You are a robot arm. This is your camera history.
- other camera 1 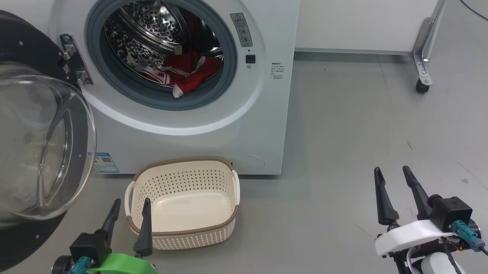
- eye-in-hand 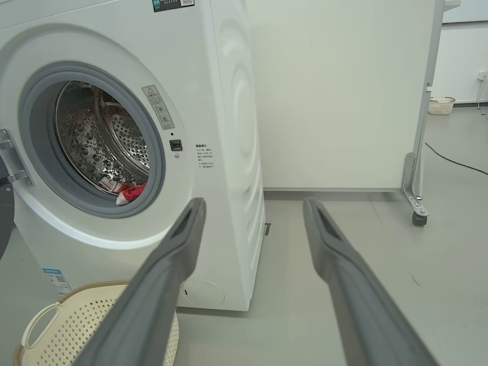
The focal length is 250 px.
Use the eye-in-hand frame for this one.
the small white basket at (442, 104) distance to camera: 253.6 cm.
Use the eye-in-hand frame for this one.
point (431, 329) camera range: 56.1 cm.
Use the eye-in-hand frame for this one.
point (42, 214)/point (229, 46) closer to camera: Point (229, 46).
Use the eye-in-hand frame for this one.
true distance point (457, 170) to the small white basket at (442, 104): 160.7 cm.
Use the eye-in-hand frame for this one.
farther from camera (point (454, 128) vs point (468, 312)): Point (454, 128).
